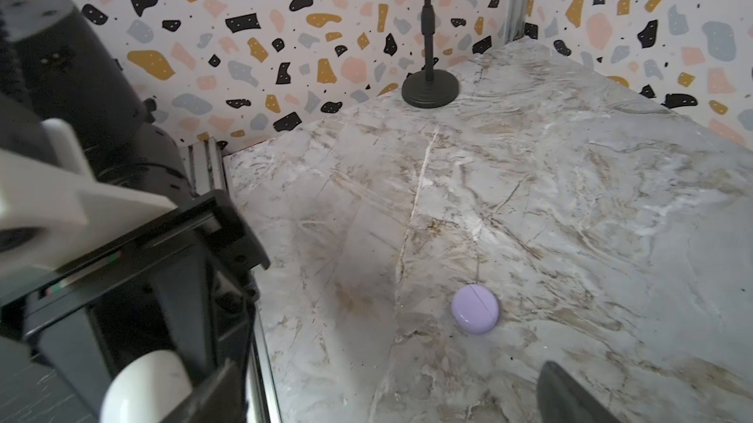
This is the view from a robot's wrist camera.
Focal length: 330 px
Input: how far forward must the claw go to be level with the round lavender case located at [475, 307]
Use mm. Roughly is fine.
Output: 200 mm
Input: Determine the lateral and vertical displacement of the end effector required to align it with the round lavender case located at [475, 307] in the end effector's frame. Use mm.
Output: Right by 96 mm, down by 173 mm
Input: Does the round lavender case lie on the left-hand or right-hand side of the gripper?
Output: Right
